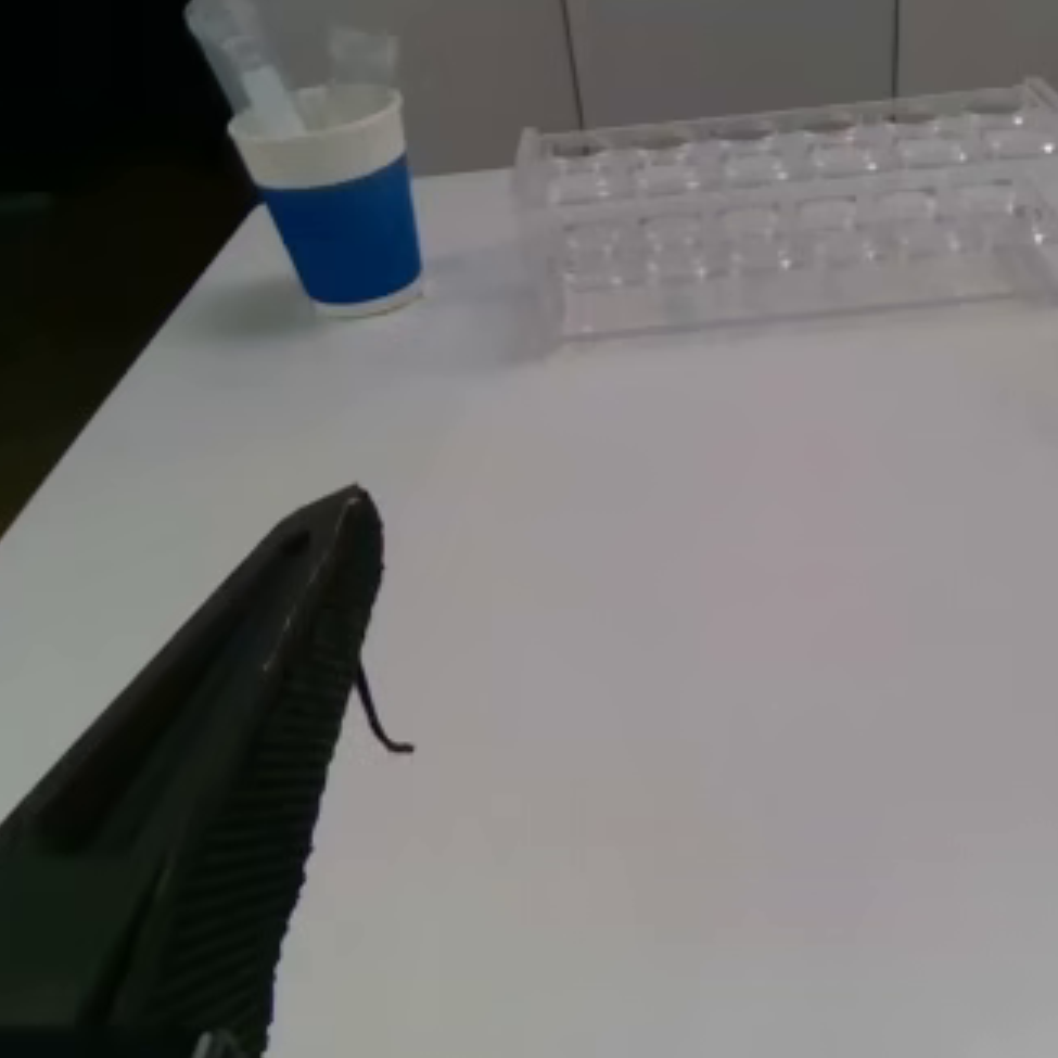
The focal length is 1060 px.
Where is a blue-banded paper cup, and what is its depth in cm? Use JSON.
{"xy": [327, 174], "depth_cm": 46.3}
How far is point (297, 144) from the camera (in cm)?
45.4
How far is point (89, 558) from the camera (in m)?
0.384
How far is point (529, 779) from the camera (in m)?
0.287
